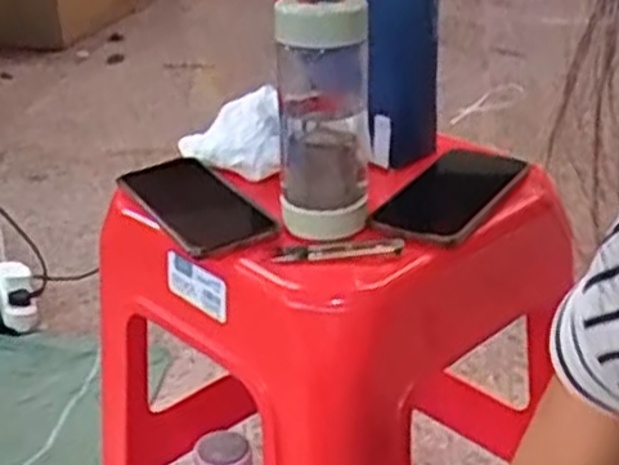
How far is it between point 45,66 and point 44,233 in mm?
972

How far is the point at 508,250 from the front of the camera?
722 mm

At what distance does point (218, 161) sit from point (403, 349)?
244mm

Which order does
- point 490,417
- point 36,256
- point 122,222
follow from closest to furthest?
point 122,222, point 490,417, point 36,256

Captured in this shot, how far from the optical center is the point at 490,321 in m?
0.709

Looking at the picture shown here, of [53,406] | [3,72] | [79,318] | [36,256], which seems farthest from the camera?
[3,72]

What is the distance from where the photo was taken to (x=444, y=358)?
27.12 inches

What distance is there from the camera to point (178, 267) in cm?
71.1

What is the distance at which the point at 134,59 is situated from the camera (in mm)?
2744

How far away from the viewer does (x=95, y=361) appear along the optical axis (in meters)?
1.387

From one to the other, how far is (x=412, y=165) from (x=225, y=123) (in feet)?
0.560

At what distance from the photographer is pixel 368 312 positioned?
0.654 meters

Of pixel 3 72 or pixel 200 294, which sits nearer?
pixel 200 294

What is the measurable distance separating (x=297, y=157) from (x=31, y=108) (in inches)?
74.31

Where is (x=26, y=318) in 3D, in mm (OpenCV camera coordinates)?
(-447, 136, 1443)

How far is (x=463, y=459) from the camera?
1.194 m

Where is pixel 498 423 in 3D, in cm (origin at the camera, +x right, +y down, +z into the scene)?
(19.0, 19.1, 93.4)

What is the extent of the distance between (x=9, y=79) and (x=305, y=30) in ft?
7.124

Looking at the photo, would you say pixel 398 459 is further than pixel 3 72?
No

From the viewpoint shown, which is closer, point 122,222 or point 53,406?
point 122,222

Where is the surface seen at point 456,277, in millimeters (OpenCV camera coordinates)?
(108, 33, 684)

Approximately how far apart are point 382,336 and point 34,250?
3.808ft

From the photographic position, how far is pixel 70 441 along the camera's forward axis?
1225 mm
